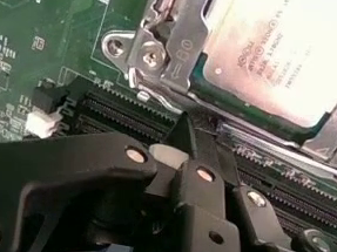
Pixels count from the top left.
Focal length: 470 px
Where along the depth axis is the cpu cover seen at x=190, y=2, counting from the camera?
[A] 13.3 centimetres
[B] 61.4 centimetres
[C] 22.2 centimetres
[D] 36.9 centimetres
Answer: [A] 13.3 centimetres
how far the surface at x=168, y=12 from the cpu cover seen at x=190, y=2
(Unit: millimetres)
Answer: 7 millimetres
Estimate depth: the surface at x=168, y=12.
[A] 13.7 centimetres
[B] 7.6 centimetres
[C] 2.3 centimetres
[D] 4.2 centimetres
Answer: [A] 13.7 centimetres
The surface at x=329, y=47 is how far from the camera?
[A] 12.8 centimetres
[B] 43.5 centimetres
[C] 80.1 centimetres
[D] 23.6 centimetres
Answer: [A] 12.8 centimetres
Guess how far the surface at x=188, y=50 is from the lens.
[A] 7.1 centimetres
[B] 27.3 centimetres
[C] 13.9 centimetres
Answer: [C] 13.9 centimetres
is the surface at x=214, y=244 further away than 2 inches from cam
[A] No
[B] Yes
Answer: [B] Yes
